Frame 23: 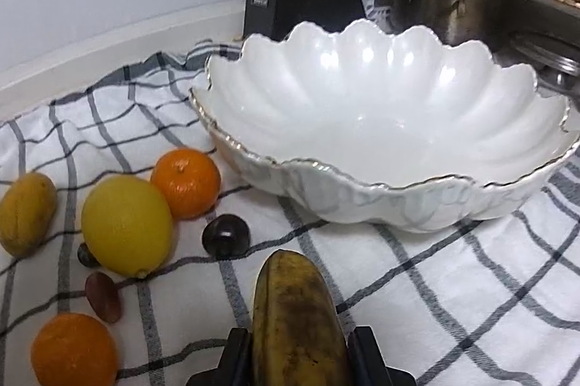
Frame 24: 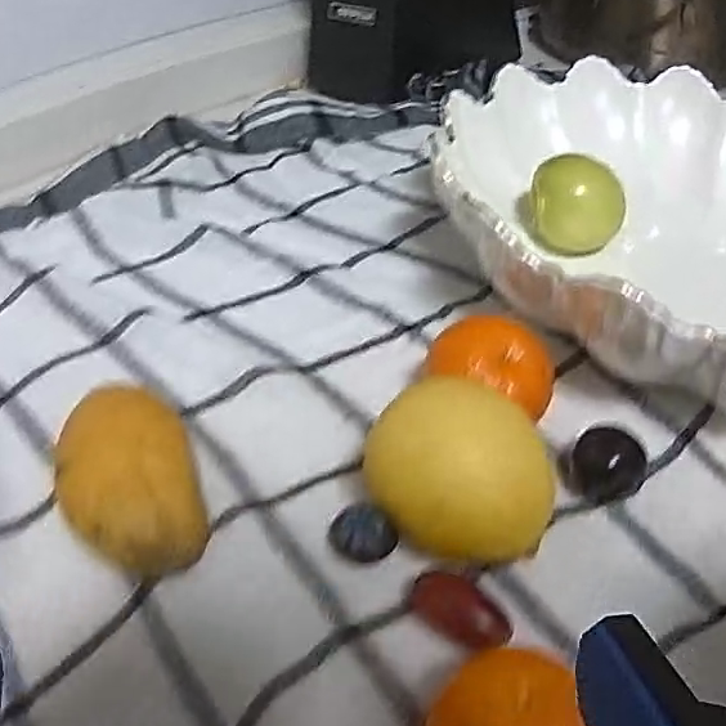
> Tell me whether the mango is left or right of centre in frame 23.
left
